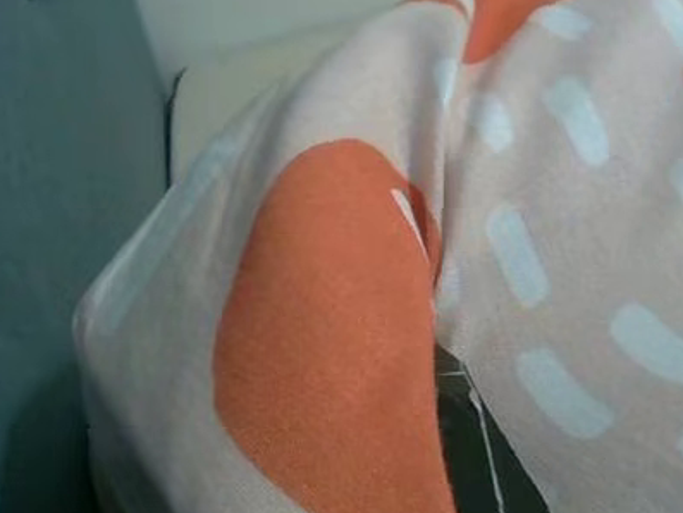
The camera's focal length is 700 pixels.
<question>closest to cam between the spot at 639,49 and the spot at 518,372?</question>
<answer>spot at 518,372</answer>
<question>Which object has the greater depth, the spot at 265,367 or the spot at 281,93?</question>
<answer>spot at 281,93</answer>
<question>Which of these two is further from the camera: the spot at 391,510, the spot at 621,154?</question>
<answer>spot at 621,154</answer>
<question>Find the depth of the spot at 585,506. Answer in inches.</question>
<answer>3.3</answer>
